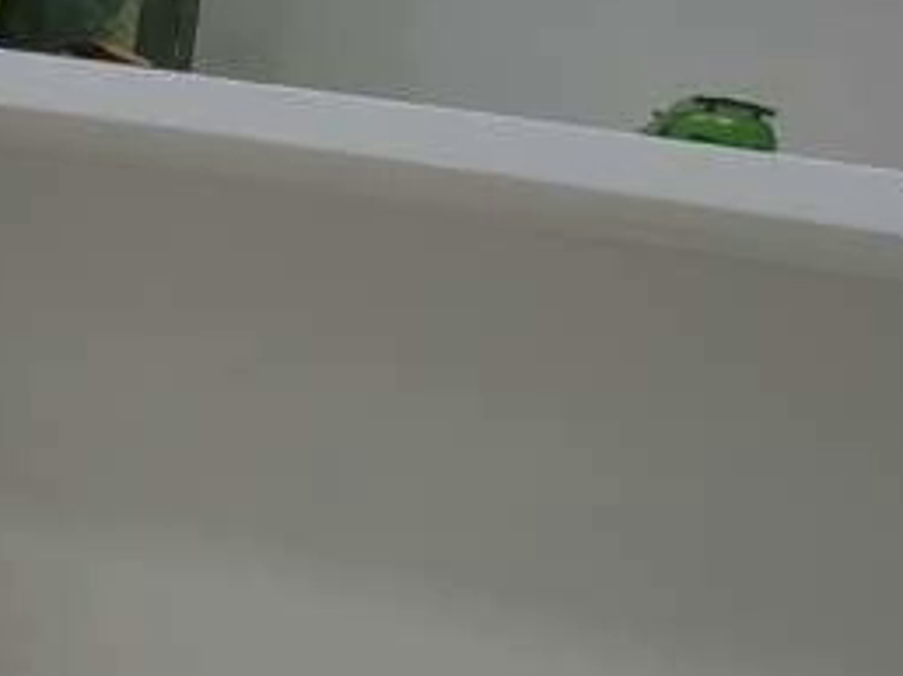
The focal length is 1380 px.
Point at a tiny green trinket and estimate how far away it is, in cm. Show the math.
Pixel: (754, 120)
Edges: (658, 112), (776, 129)
Apparent size = sqrt((776 - 658)^2 + (129 - 112)^2) = 119 px
Physical size: about 4.0 cm
Depth = focal length * physical size / apparent size = 1380 * 4.0 / 119 = 46.4 cm
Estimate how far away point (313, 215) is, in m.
0.677
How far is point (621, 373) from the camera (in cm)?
65.0
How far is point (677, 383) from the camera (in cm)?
64.4
